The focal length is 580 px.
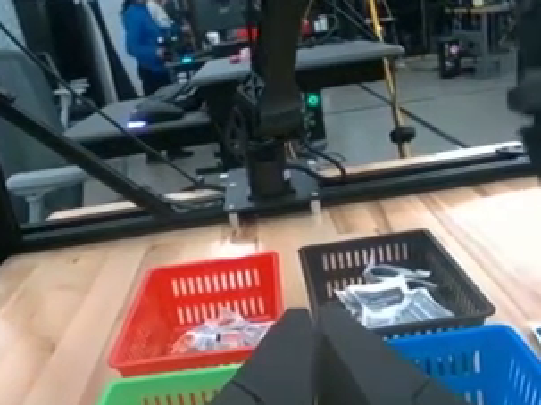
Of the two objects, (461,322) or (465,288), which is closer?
(461,322)

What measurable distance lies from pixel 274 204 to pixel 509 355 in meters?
0.451

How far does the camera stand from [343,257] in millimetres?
489

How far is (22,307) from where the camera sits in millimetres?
597

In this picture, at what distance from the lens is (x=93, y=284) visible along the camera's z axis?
2.055 ft

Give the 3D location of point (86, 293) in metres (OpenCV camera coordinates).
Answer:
(-0.196, 0.097, 0.608)

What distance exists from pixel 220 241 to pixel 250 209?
69 mm

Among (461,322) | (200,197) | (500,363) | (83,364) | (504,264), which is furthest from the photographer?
(200,197)

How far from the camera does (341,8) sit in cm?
153.8

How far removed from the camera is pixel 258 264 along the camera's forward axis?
48.4cm

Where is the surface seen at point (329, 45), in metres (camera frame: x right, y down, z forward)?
(0.145, -0.387, 1.454)

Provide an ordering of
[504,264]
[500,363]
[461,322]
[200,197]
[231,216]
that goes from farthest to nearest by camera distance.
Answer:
[200,197], [231,216], [504,264], [461,322], [500,363]

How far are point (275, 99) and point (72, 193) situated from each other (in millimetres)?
876

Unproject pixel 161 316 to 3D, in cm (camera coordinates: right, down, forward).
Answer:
(-8.9, 9.4, 47.0)

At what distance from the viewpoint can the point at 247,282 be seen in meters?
0.484

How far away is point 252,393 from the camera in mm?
69

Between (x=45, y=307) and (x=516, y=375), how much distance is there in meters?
0.459

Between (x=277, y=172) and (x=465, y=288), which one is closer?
(x=465, y=288)

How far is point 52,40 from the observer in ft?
15.219

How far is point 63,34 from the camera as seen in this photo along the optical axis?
15.207 ft

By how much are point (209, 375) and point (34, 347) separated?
0.838 feet

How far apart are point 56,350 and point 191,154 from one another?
759mm

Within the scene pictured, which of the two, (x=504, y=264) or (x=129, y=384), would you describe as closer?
(x=129, y=384)
